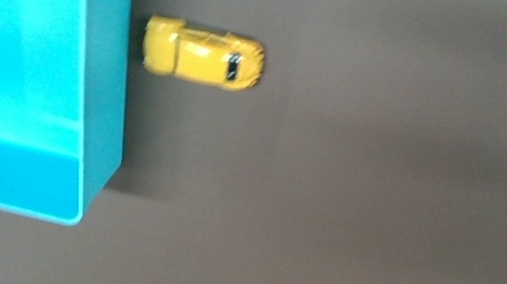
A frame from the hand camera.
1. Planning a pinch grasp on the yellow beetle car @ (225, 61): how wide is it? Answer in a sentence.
I'd put it at 4.5 centimetres.
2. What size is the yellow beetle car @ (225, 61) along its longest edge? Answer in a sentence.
I'd guess 10.5 centimetres.
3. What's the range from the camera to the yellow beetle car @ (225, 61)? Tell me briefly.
About 43.3 centimetres from the camera.
